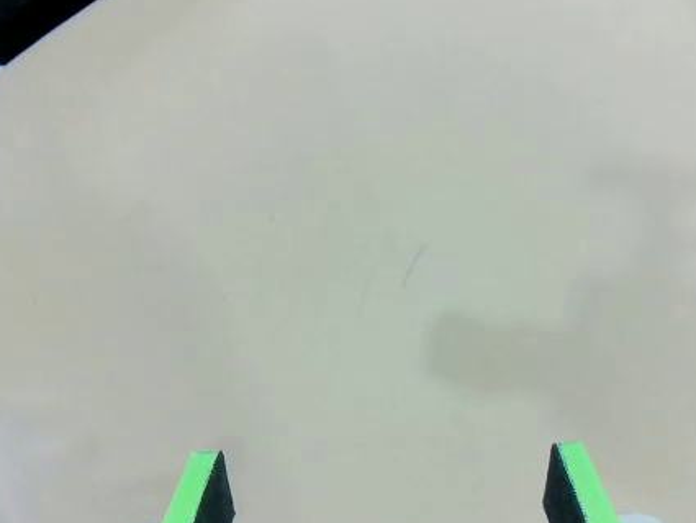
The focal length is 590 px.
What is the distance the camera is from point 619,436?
1.003ft

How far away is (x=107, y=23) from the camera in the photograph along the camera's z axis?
0.407 m

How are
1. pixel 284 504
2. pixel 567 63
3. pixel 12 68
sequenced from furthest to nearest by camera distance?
pixel 12 68 → pixel 284 504 → pixel 567 63

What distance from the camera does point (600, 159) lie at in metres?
0.315

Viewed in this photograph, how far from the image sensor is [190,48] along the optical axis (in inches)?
15.19

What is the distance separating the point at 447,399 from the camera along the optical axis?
33.3 centimetres

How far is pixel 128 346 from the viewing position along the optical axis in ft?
1.280

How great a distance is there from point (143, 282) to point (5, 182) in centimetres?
16.7

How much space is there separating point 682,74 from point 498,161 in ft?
0.418

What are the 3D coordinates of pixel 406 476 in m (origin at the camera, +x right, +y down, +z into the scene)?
(0.034, 0.128, 0.337)

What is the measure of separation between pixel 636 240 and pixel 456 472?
171 mm

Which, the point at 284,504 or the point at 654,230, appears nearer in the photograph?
the point at 654,230

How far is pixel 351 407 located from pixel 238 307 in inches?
3.71

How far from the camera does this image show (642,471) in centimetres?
30.1

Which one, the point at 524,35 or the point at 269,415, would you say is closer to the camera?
the point at 524,35

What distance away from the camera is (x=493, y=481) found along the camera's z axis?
324mm

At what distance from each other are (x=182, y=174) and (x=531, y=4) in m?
0.248

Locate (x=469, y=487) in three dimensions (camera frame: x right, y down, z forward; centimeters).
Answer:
(7.1, 13.3, 32.8)

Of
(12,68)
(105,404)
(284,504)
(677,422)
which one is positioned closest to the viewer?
(677,422)

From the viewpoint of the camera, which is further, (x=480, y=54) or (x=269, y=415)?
(x=269, y=415)

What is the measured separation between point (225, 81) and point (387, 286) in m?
0.173

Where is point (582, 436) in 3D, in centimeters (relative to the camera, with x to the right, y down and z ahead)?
(13.4, 10.0, 31.2)

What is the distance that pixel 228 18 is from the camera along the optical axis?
37.9cm
